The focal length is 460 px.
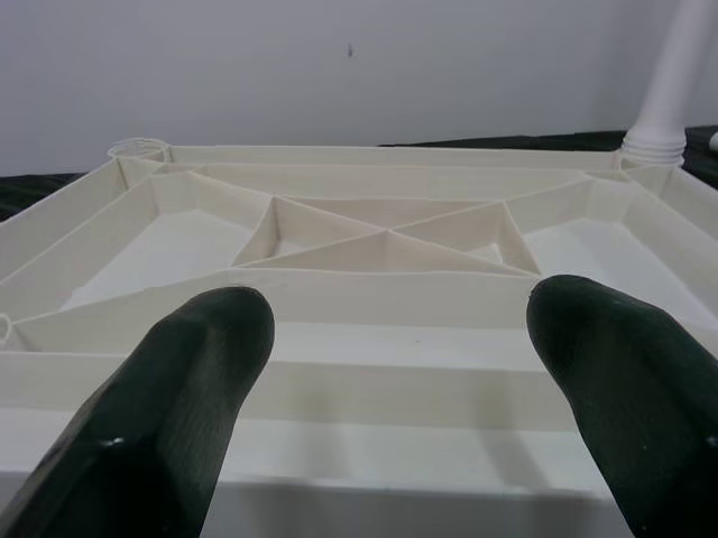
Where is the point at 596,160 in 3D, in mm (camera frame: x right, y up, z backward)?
(188, 87, -364)

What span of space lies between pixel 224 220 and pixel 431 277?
0.182 metres

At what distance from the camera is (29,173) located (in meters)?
0.447

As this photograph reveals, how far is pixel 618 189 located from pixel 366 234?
193 millimetres

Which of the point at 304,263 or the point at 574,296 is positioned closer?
the point at 574,296

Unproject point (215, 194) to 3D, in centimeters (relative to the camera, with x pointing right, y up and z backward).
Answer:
(-10.5, 5.4, -32.9)

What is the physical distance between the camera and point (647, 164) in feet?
1.171

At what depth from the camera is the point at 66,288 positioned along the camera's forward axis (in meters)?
0.246

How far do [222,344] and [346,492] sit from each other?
57 mm

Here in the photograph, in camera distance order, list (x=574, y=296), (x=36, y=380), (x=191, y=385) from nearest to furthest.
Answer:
1. (x=191, y=385)
2. (x=574, y=296)
3. (x=36, y=380)

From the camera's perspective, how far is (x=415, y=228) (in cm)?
27.3

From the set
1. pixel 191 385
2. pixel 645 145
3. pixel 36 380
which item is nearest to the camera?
pixel 191 385

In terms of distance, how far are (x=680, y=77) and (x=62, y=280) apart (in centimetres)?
45.8

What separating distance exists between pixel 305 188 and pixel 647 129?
284mm

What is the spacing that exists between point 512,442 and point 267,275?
12.2 cm

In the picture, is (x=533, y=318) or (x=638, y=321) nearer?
(x=638, y=321)

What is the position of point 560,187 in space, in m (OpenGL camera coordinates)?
(0.139, 0.057, -0.318)

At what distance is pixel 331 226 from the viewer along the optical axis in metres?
0.282

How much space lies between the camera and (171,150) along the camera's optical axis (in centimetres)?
36.6

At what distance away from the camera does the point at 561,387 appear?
3.72 inches

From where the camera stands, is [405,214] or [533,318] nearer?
[533,318]

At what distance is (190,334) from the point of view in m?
0.072

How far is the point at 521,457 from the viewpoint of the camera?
0.159 meters
